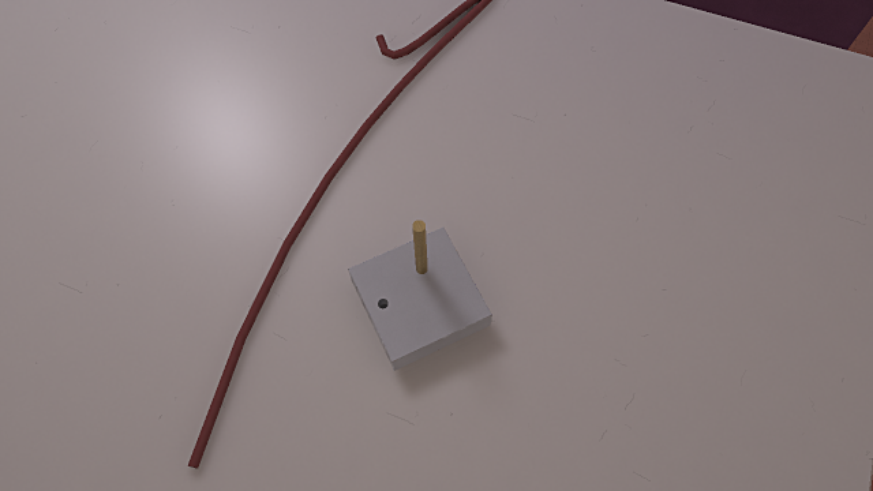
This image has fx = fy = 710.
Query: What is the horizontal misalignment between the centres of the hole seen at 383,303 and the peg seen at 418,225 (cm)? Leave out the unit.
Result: 3.4
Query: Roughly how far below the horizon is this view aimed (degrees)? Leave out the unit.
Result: 65
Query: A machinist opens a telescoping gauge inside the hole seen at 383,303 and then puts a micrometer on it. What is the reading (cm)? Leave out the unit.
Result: 0.7
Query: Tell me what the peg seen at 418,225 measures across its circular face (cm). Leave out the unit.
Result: 0.8
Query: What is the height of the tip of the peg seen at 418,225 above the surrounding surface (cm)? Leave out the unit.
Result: 6.0
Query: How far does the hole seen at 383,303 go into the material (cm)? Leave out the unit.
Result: 1.0
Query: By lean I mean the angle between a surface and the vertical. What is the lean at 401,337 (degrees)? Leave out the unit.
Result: 90
